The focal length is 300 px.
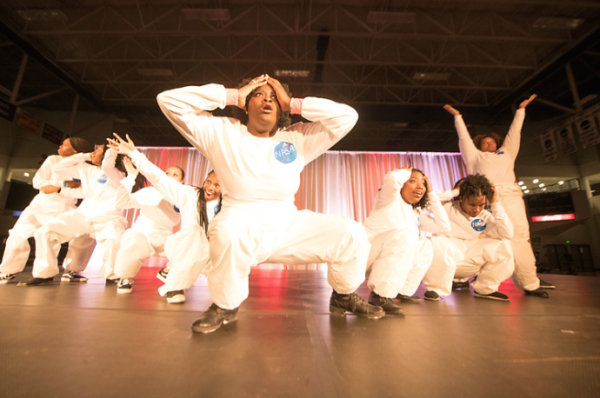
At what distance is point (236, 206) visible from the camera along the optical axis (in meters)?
1.63

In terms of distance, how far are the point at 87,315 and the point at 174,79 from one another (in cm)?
723

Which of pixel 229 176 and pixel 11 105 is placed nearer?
pixel 229 176

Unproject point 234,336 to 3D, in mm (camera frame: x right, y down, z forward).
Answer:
(-267, 553, 1208)

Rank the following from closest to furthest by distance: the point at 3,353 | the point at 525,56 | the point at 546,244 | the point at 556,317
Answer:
the point at 3,353 < the point at 556,317 < the point at 525,56 < the point at 546,244

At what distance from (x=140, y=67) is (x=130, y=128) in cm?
249

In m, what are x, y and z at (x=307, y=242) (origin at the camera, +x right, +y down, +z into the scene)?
(0.04, 0.23, 1.65)

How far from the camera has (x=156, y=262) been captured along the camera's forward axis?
28.7 ft

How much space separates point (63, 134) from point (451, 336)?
934cm

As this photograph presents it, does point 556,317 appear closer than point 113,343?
No

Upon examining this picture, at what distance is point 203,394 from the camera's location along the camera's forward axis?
0.71 m

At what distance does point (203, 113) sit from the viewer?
5.70ft

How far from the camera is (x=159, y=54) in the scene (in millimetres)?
6393

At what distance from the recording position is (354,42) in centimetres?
677

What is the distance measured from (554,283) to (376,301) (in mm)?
3655

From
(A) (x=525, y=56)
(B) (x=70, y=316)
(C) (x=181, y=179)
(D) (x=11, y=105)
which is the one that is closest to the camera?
(B) (x=70, y=316)

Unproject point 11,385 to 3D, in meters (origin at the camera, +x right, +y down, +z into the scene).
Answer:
(-0.71, 0.46, 0.72)

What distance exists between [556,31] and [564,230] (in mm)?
5322

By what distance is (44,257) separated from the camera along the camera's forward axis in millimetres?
2854

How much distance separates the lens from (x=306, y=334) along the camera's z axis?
1259 millimetres

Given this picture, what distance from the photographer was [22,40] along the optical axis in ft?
19.8

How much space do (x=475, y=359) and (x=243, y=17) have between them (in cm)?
698

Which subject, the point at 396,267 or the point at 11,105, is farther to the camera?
the point at 11,105
